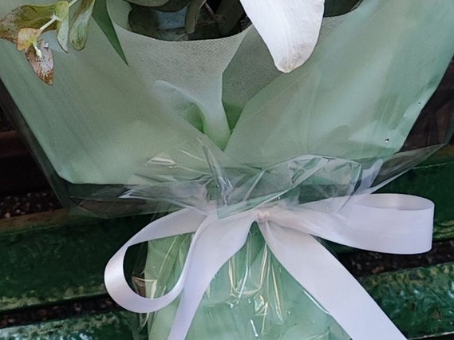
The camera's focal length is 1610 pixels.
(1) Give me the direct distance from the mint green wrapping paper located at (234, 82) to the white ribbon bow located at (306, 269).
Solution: 13.2 cm
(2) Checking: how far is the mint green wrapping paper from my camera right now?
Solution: 72.5 cm
